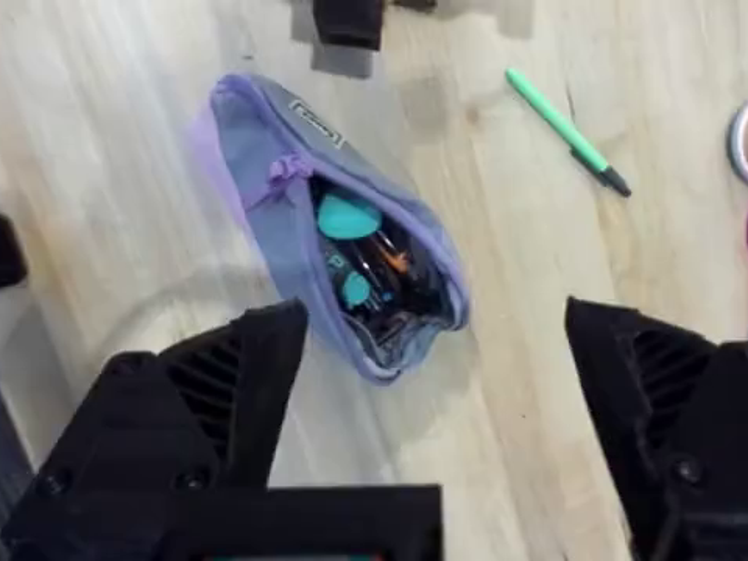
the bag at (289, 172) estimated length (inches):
8.2
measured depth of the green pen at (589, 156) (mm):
461
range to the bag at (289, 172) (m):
0.312
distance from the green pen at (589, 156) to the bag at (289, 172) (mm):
256
